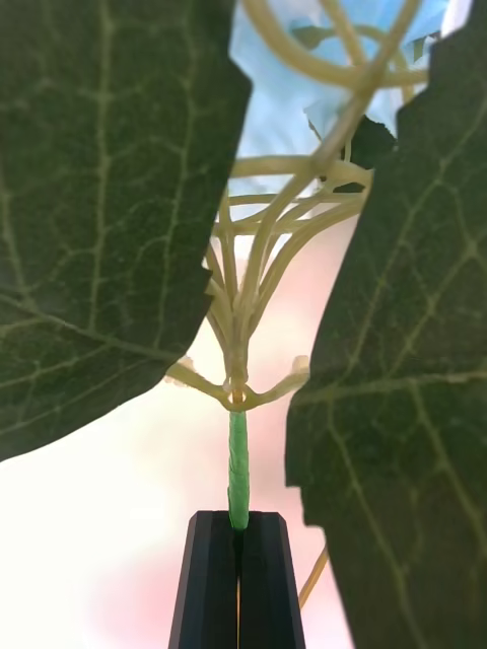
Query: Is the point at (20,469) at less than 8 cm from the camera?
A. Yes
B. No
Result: B. No
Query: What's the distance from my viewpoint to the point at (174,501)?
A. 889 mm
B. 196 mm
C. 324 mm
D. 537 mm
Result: B. 196 mm
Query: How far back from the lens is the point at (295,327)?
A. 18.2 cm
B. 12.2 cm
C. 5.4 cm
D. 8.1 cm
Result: A. 18.2 cm
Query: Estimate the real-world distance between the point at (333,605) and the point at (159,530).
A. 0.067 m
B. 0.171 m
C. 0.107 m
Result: C. 0.107 m
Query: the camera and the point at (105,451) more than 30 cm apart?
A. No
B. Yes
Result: A. No
